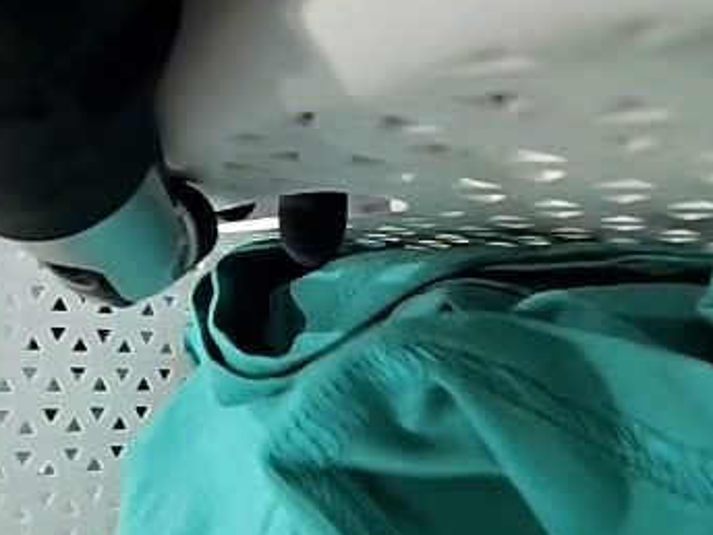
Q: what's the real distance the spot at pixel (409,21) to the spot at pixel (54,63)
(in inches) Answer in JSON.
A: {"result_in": 1.3}
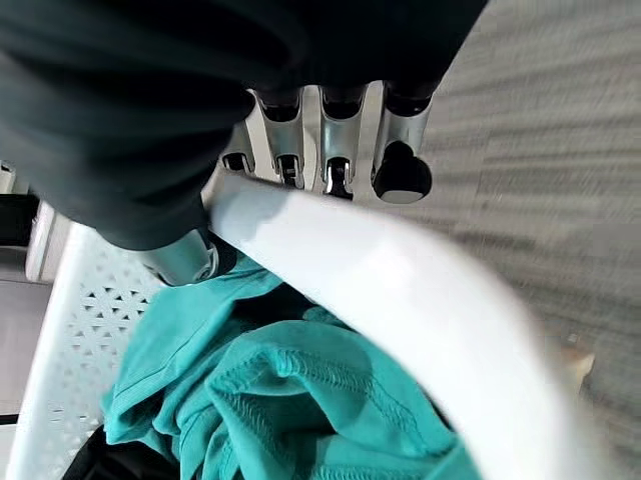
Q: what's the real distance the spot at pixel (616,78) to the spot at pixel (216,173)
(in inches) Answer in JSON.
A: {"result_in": 25.8}
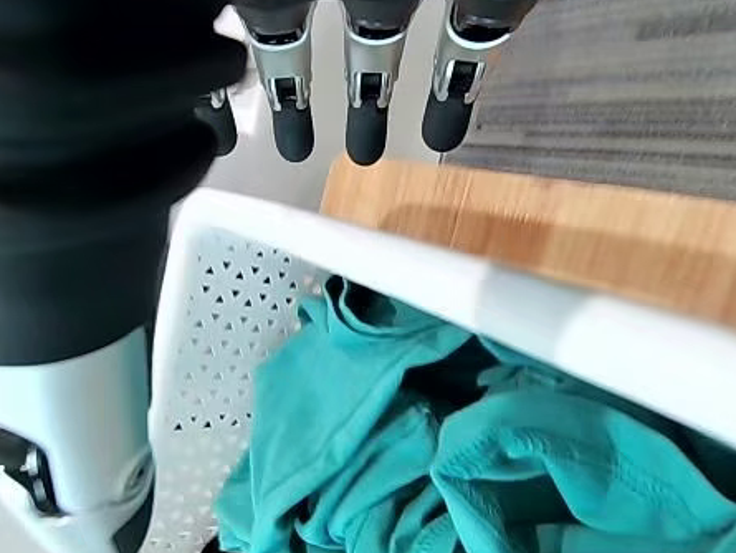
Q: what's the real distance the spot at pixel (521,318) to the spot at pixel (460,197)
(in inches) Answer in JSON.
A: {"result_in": 8.2}
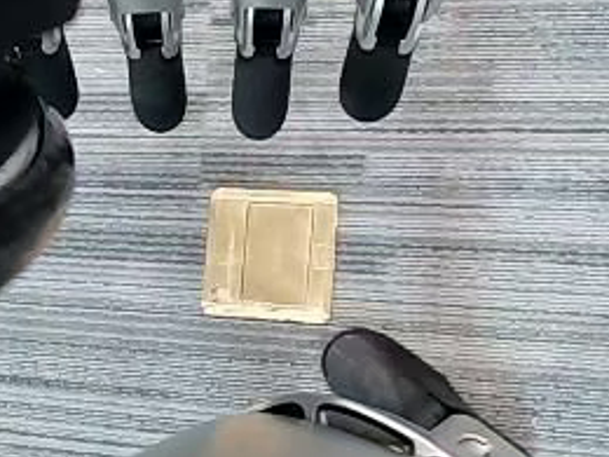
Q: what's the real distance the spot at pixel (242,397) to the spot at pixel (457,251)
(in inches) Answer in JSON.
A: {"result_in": 7.9}
